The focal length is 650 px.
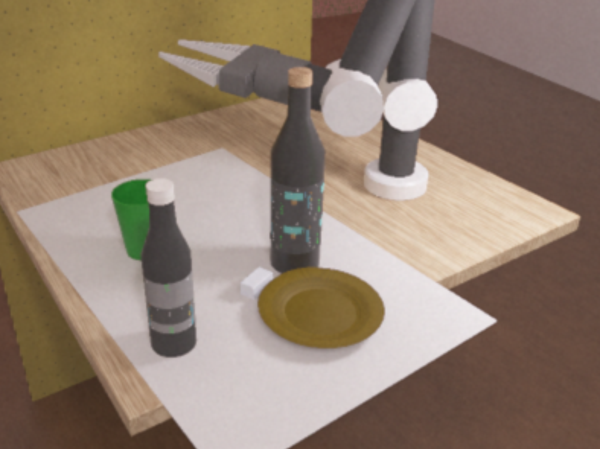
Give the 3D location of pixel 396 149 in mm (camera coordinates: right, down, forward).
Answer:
(165, -129, 1140)

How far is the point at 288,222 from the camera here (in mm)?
924

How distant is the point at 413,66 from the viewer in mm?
1060

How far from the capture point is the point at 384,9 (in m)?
0.94

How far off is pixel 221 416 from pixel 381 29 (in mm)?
565

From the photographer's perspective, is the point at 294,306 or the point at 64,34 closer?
the point at 294,306

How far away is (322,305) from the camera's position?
91.2 cm

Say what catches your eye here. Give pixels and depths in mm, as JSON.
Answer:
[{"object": "block", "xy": [255, 283], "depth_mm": 918}, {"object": "plate", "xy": [322, 308], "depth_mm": 907}, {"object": "bottle", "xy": [168, 276], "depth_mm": 752}]

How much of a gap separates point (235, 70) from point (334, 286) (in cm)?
34.5

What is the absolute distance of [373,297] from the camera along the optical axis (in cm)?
91.5

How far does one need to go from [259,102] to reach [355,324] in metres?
0.81

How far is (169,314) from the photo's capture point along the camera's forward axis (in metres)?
0.78

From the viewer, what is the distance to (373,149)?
1343mm

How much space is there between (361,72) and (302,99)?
0.12m

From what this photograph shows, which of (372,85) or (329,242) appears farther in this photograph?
(329,242)

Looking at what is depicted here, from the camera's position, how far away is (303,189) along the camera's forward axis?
0.90 metres

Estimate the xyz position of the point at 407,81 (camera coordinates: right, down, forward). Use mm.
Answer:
(172, -231, 1065)

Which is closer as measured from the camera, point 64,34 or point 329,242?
point 329,242
